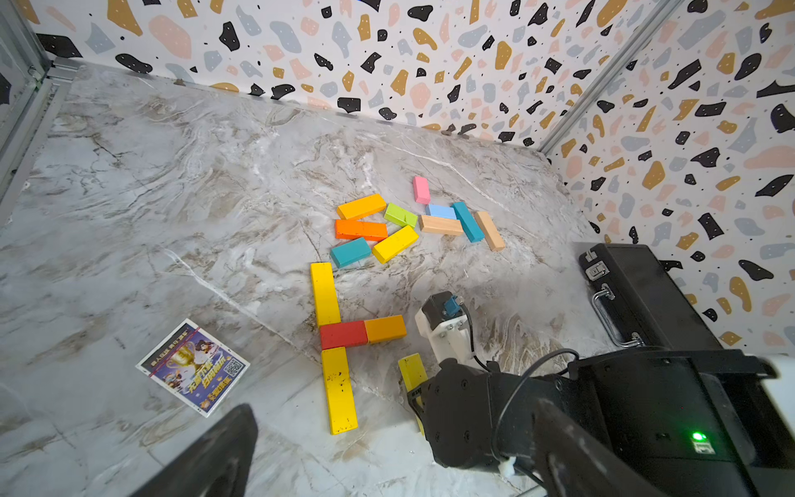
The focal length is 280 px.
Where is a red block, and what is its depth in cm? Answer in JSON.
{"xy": [343, 334], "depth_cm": 36.9}
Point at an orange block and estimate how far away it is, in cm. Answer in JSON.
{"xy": [352, 230], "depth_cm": 46.0}
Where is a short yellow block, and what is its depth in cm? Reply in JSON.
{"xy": [404, 237], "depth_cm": 48.8}
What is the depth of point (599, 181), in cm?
77.9
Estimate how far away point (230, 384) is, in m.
0.299
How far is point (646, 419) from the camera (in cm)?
15.0
